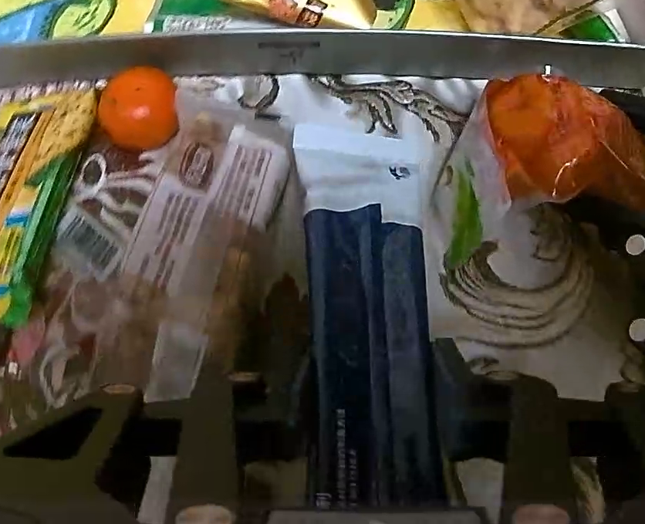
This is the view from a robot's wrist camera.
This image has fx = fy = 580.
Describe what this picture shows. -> Several packaged items and a round orange fruit lie on a pale patterned fabric, with dark gripper parts along the bottom and a metal bar near the top.
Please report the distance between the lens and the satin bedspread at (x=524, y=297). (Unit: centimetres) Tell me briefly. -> Somewhere near 18.6cm.
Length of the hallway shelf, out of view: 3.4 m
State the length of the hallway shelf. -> 3.4 m
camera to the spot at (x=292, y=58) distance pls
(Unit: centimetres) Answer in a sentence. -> It's 21.8cm away.
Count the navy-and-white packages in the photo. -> There is one navy-and-white package.
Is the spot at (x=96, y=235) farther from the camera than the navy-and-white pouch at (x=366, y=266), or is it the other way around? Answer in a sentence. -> The spot at (x=96, y=235) is farther.
